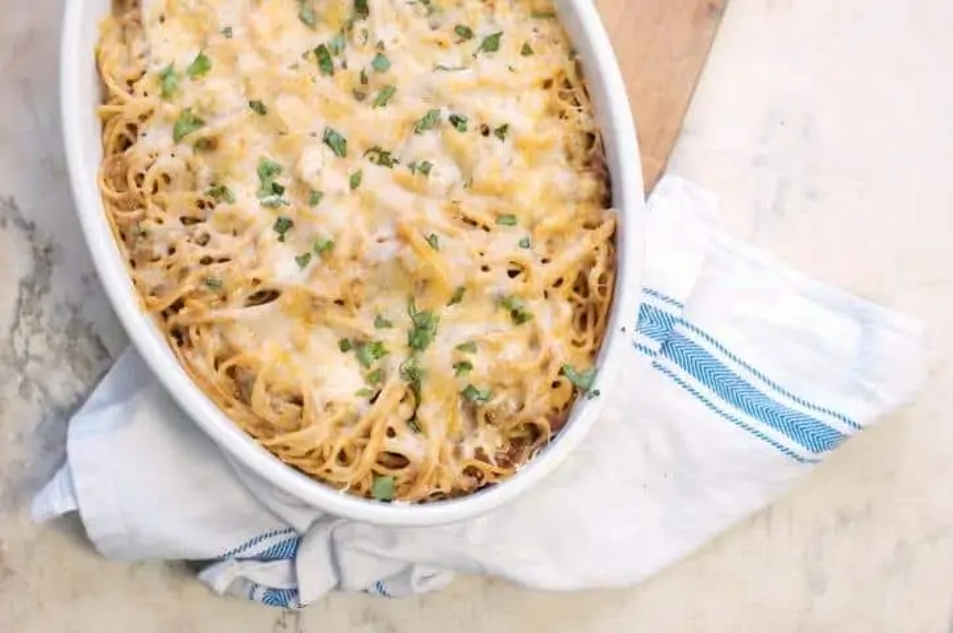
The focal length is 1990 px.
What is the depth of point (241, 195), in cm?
80.1
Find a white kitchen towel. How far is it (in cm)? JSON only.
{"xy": [579, 527], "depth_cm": 88.5}
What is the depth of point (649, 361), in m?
0.884
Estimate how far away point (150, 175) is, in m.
0.803
